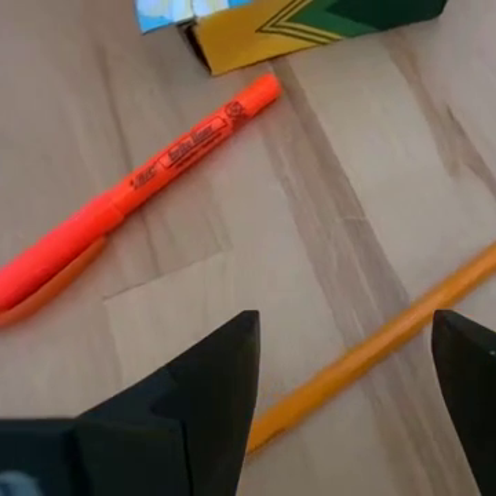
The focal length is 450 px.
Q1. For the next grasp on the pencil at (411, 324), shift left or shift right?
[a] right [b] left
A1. a

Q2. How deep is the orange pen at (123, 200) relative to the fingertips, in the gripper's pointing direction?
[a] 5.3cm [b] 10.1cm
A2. a

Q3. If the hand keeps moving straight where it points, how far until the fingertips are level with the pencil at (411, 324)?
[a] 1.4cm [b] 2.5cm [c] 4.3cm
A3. b

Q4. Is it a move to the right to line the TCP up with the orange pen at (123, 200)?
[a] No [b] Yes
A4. a

